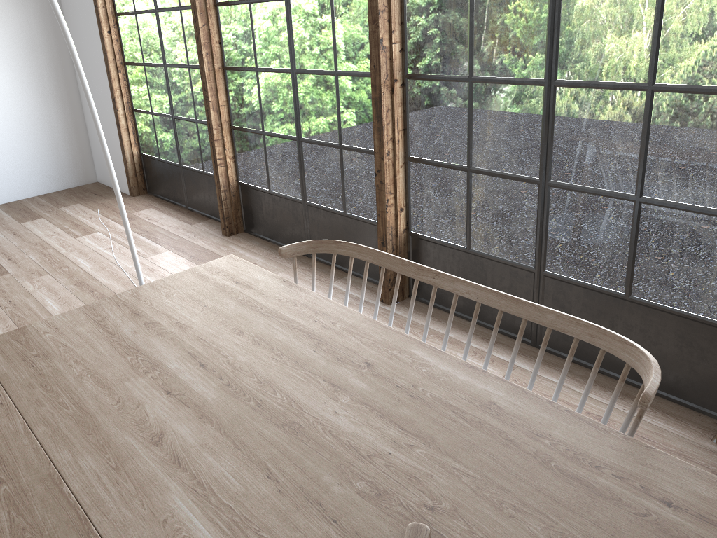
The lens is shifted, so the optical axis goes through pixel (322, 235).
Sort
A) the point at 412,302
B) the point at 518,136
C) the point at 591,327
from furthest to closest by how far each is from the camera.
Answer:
the point at 518,136
the point at 412,302
the point at 591,327

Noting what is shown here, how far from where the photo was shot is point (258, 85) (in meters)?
4.21

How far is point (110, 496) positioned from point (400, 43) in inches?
100

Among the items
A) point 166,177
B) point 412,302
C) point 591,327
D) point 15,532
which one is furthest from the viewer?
point 166,177

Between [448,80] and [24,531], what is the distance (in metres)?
2.52

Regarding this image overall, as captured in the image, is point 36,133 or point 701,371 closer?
point 701,371

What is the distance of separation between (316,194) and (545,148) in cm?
171

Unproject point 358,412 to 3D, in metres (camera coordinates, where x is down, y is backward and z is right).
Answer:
(0.41, -1.45, 0.09)

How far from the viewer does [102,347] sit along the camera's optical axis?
183 centimetres

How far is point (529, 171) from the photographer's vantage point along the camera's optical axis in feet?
9.13

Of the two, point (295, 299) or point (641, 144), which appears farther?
point (641, 144)

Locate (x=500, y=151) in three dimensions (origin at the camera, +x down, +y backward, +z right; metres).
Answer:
(-0.39, -2.87, 0.82)

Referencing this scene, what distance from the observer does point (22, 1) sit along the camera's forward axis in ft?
19.6

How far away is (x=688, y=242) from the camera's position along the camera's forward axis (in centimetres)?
234

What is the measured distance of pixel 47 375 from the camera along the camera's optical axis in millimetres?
1700

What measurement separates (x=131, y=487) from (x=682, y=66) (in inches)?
86.7

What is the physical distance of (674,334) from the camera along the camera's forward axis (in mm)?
2480

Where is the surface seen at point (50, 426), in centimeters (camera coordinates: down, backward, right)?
(46, -148, -65)

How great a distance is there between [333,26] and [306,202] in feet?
3.89

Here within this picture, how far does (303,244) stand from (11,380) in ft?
3.55

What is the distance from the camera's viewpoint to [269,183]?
14.6ft

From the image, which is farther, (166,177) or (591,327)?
(166,177)

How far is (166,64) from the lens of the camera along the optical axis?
203 inches
